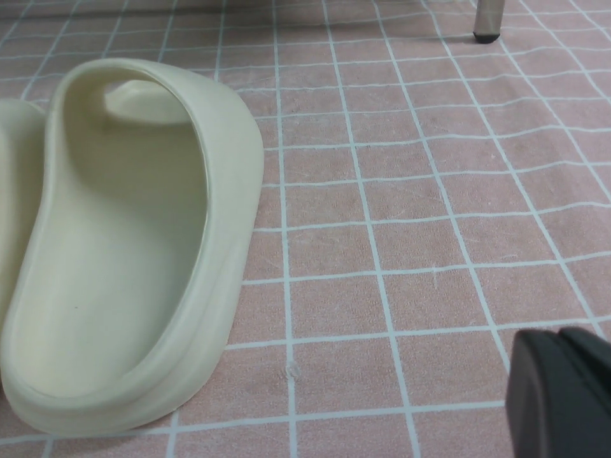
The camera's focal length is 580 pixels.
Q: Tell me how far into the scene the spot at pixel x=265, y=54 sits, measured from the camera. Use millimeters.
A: 495 mm
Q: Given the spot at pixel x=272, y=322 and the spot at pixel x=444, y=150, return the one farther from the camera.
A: The spot at pixel x=444, y=150
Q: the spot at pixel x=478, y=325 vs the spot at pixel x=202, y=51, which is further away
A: The spot at pixel x=202, y=51
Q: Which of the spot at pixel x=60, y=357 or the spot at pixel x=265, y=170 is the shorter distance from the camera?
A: The spot at pixel x=60, y=357
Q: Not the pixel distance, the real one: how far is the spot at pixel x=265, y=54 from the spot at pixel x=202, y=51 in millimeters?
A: 56 mm
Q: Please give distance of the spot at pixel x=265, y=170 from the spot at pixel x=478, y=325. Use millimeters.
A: 169 mm
